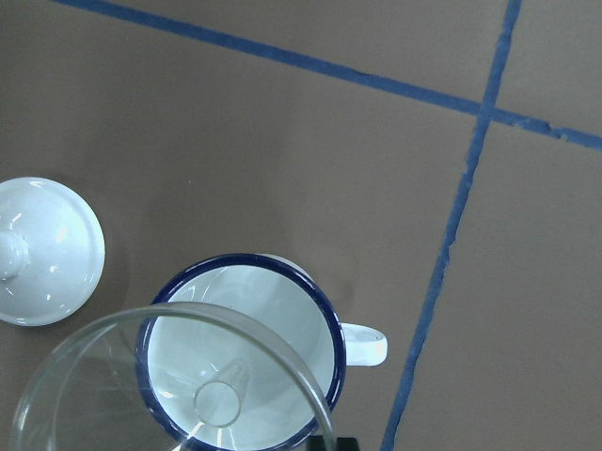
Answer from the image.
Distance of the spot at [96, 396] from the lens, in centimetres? 21.0
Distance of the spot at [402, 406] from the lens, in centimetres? 32.4
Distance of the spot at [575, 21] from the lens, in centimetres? 31.8
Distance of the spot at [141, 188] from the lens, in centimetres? 32.5
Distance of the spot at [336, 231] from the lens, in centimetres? 32.3
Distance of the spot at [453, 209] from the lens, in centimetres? 32.2
